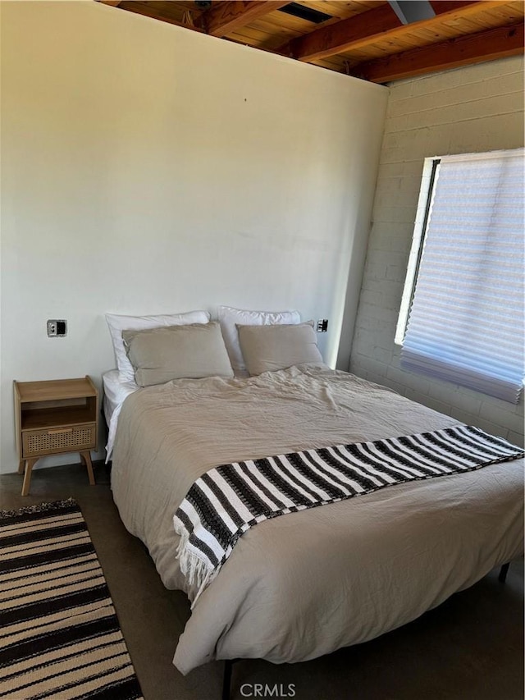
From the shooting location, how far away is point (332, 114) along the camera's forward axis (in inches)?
132

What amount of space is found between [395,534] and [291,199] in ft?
8.05

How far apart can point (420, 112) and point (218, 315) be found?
6.56 feet

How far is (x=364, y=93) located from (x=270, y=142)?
2.92ft

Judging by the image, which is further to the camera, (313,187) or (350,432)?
(313,187)

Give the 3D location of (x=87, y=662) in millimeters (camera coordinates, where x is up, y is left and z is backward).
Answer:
(-1065, 597, -1636)

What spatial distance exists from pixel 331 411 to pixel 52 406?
1.57 meters

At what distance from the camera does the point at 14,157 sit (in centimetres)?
241

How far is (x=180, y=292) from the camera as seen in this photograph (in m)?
3.05

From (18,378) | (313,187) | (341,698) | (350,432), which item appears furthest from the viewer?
(313,187)

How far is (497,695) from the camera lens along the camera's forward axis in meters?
1.68

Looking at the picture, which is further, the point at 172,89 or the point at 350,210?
the point at 350,210

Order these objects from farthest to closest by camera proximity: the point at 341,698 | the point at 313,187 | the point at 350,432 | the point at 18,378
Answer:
the point at 313,187, the point at 18,378, the point at 350,432, the point at 341,698

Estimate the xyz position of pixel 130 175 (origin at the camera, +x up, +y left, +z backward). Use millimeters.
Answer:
(993, 748, -2729)

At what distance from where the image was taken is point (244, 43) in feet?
10.3

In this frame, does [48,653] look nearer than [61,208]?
Yes

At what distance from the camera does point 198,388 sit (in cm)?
255

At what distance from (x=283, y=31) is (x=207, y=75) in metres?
0.62

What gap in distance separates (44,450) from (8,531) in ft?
1.37

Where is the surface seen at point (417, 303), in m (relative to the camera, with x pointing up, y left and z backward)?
(0.33, -1.10, -3.41)

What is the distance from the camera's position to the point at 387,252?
366 centimetres

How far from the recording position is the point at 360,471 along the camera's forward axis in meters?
1.85

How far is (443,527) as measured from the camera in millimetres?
1652
